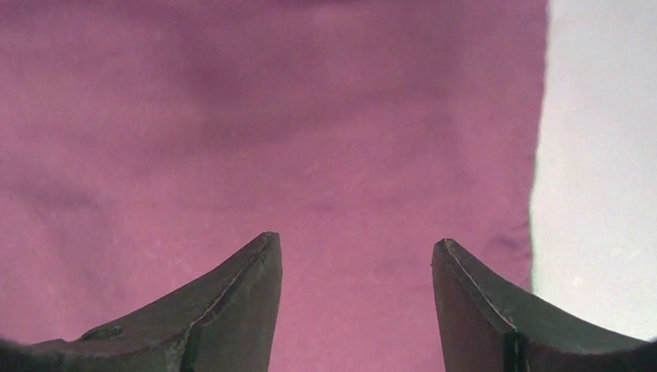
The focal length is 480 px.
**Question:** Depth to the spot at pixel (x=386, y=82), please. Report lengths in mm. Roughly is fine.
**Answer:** 208

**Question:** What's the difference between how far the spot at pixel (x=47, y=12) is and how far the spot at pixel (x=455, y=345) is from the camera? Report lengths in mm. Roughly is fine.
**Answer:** 63

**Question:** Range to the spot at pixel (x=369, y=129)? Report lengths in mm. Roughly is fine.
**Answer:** 215

